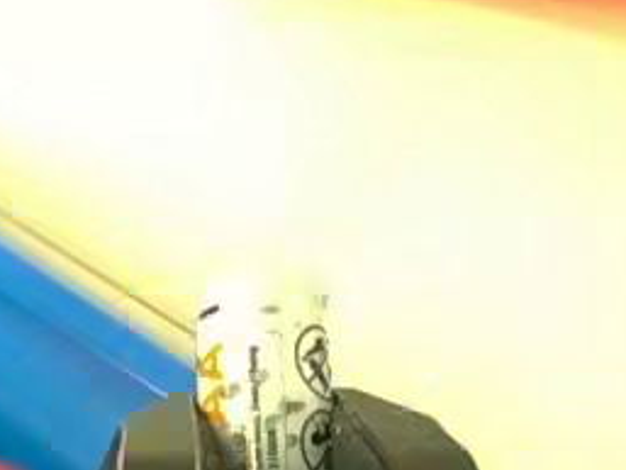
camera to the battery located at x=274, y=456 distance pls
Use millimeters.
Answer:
Approx. 84 mm.
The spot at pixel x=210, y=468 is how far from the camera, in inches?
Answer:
Approx. 3.1 in.
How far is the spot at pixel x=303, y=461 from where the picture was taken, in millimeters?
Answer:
Approx. 84 mm.
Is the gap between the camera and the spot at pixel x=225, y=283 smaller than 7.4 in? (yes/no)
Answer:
Yes.
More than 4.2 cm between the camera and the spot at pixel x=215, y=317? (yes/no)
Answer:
Yes.
